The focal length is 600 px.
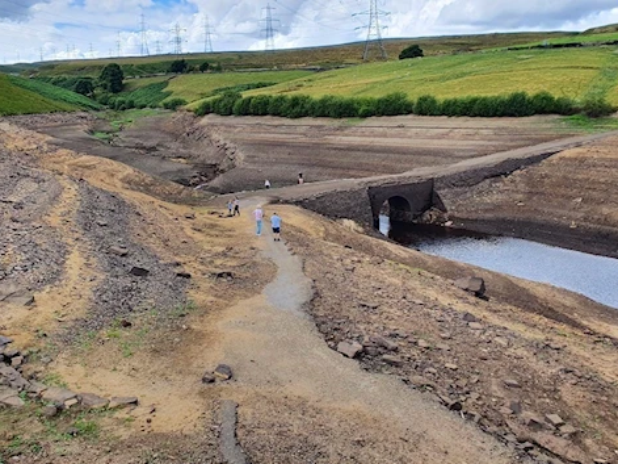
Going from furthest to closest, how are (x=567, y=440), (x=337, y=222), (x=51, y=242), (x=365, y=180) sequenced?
(x=365, y=180) > (x=337, y=222) > (x=51, y=242) > (x=567, y=440)

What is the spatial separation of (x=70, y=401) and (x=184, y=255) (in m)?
17.0

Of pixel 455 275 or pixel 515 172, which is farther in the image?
pixel 515 172

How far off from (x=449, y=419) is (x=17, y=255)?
19.9 m

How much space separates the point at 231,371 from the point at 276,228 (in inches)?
677

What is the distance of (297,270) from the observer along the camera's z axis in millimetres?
30568

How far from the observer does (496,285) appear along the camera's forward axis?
111 ft

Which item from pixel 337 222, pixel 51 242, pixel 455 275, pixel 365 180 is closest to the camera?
pixel 51 242

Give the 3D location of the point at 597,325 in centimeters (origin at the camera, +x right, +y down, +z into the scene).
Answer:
(1415, 457, 2927)

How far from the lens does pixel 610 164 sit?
5603cm

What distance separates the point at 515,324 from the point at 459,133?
170ft

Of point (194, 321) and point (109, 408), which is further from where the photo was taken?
point (194, 321)

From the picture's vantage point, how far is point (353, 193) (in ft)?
168

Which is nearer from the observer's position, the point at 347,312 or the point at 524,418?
the point at 524,418

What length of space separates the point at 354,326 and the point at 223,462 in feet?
33.7

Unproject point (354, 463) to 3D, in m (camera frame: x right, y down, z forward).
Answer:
(1.14, 5.73, 14.87)

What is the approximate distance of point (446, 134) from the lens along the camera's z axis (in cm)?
7556

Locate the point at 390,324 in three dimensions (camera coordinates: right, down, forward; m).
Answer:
(3.35, 3.79, 24.68)

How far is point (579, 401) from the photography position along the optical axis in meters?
20.1

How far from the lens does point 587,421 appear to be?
18963 millimetres

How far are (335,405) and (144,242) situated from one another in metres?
19.8

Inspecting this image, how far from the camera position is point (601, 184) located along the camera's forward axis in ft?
177

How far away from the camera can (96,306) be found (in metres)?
23.3
